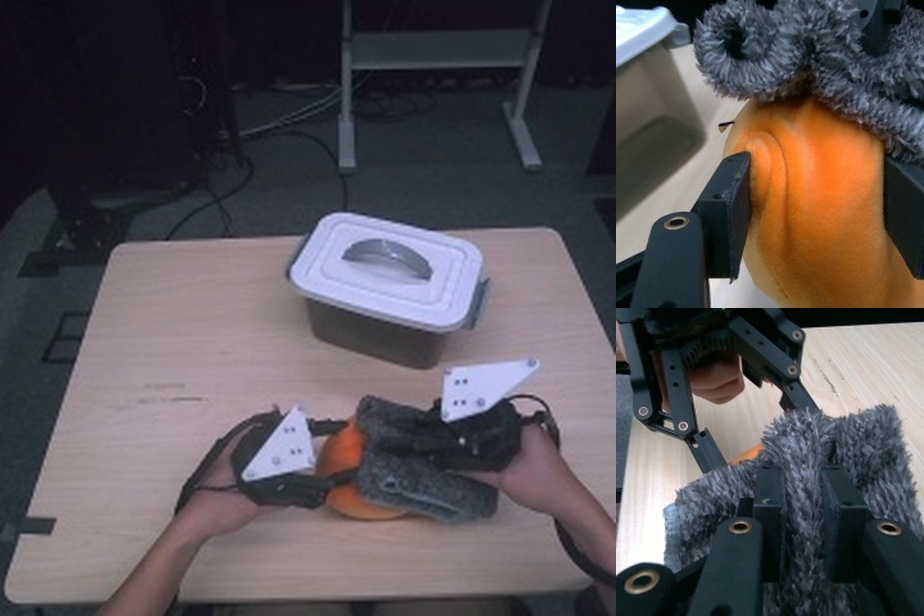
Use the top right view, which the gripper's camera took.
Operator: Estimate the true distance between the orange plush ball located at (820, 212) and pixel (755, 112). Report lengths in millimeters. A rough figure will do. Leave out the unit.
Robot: 43
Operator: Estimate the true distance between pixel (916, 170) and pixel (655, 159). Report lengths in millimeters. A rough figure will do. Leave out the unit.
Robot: 255
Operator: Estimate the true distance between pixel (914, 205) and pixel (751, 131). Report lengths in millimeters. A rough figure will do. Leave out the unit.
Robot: 57
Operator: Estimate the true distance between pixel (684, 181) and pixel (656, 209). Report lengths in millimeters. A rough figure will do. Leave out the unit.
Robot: 36
